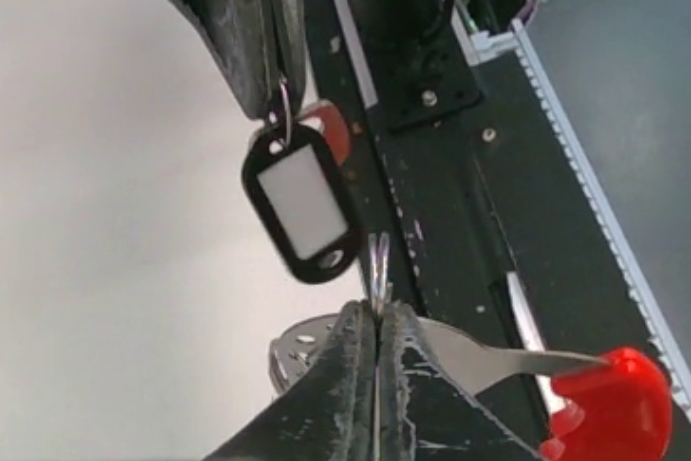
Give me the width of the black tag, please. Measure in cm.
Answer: roughly 2.0 centimetres
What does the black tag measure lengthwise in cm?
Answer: My estimate is 3.7 centimetres.
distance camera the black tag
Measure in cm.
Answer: Looks like 17.6 centimetres.
